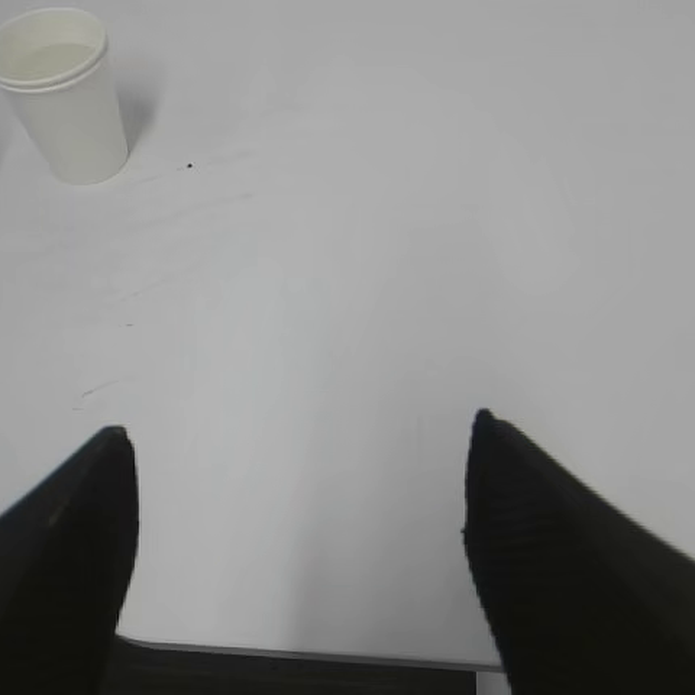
Input: sideways + vertical offset from gripper axis to the cup
Output: Lining the jaws up with the cup requires a translation of 0.128 metres to the left and 0.023 metres up.
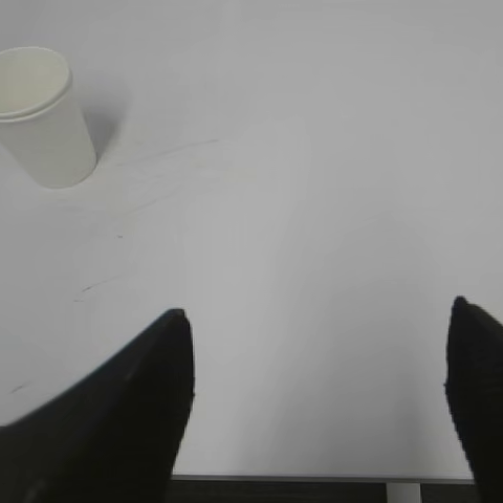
Input: sideways + vertical offset from gripper axis to the cup
Output: Lining the jaws up with the cup requires a translation of 0.185 metres to the left and 0.002 metres up.
